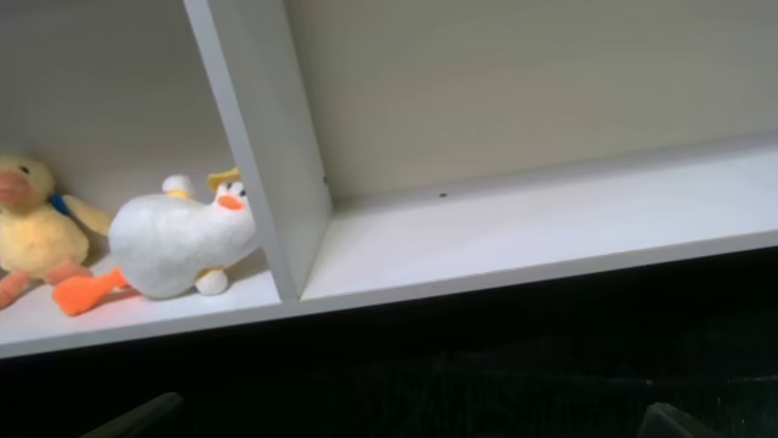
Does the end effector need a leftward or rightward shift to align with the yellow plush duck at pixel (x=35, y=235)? left
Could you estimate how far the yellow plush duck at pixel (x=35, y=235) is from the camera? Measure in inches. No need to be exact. 15 inches
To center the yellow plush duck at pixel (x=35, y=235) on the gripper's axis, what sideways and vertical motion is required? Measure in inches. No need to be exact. left 13 inches, down 4 inches
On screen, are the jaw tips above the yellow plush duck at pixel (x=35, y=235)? no
